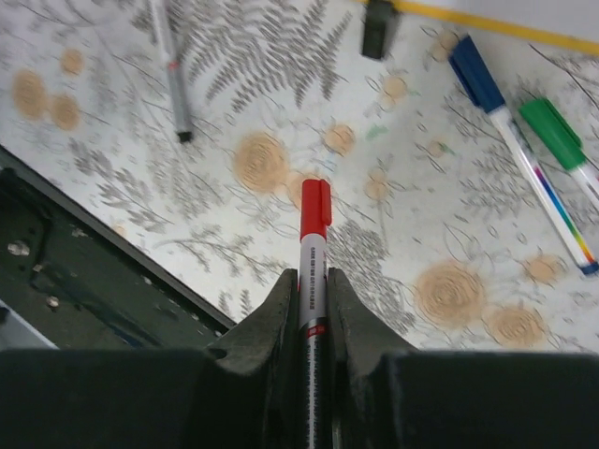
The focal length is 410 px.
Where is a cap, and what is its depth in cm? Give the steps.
Pixel: (538, 112)
Edges: (530, 101), (580, 164)
Span in the image = sqrt((580 - 530)^2 + (164 - 101)^2) = 80 px
Physical span: about 4.0 cm
Distance from the camera = focal length * physical span / span in the image = 410 * 4.0 / 80 = 20.5 cm
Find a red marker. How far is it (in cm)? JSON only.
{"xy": [315, 196], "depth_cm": 17.7}
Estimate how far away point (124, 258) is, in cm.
32.5
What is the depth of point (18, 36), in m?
0.318
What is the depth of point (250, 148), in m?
0.270
